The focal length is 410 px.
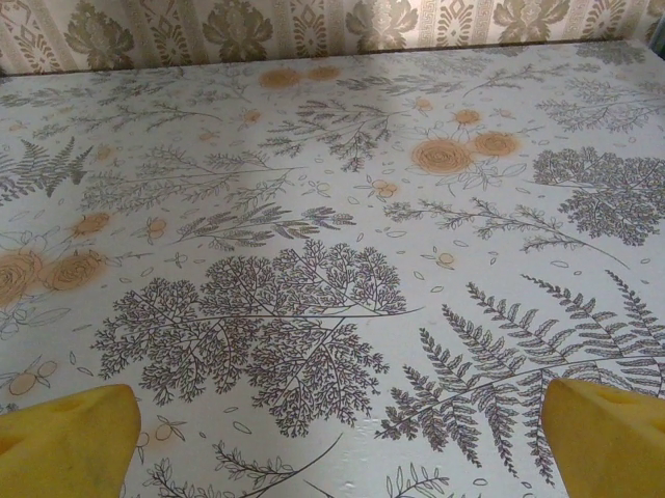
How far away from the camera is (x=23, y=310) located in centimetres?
21.6

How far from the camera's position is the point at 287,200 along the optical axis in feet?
0.856

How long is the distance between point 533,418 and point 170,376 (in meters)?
0.158

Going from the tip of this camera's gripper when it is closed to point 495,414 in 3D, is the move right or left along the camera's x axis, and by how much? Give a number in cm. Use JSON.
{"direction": "right", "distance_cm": 6.4}

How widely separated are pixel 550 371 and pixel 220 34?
408 millimetres

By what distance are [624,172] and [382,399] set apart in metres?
0.219

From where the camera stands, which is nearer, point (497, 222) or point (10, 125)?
point (497, 222)

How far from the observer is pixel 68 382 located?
0.612 feet

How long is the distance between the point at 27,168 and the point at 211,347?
234mm

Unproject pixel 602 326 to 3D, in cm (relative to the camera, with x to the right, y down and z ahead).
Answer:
(12.5, 3.6, 18.8)

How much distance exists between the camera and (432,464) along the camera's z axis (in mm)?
154

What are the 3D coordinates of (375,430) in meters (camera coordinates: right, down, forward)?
(0.016, 0.074, 0.164)

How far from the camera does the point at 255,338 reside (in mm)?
196

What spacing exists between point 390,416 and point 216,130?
25.5cm

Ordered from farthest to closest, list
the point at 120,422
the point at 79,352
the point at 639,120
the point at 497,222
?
the point at 639,120
the point at 497,222
the point at 79,352
the point at 120,422

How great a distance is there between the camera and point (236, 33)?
40.1 cm

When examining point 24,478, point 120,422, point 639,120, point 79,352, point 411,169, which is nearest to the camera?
point 24,478

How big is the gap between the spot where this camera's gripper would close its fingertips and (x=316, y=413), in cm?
8.4

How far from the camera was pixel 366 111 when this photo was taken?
327mm

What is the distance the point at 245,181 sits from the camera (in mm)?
277

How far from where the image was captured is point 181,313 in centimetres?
20.8

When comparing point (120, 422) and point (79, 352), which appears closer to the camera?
point (120, 422)

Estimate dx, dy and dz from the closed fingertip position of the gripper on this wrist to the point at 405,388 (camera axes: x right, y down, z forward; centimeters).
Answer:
(2.9, 2.5, 8.2)

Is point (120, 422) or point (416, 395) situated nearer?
point (120, 422)

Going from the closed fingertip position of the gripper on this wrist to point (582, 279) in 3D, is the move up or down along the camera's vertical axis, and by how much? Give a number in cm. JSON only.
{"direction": "up", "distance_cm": 2.0}

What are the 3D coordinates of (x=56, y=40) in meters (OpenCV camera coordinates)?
(-0.284, -0.211, 0.408)
